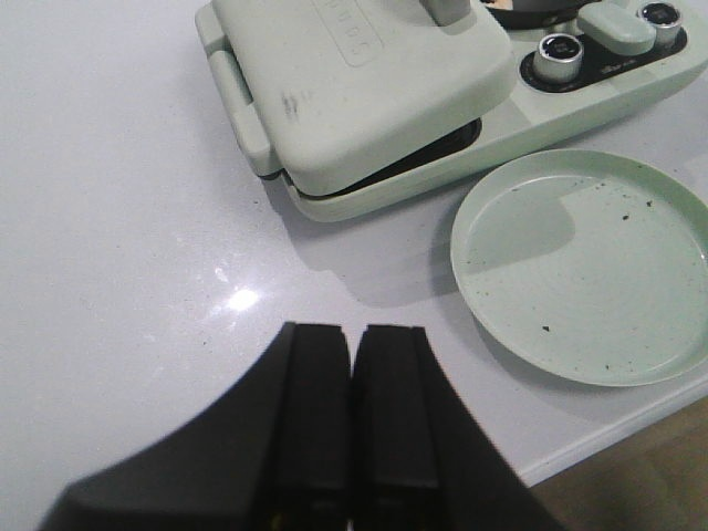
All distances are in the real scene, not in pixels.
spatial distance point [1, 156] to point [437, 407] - 54.8 cm
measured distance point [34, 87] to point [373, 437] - 60.5 cm
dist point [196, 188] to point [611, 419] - 35.2 cm
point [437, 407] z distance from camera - 8.7 cm
